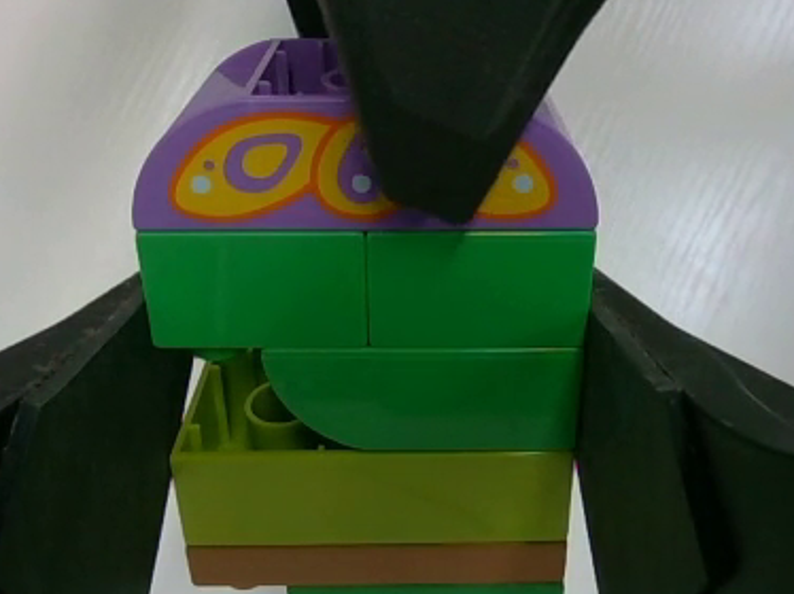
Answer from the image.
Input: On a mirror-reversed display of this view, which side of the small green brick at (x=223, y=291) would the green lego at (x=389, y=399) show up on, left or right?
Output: Left
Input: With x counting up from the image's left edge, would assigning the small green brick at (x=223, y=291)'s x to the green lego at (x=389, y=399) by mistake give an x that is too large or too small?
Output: Too small
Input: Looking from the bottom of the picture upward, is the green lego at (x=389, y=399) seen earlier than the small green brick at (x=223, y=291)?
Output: Yes
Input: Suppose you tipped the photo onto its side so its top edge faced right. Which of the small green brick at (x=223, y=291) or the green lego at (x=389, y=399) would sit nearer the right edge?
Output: The small green brick
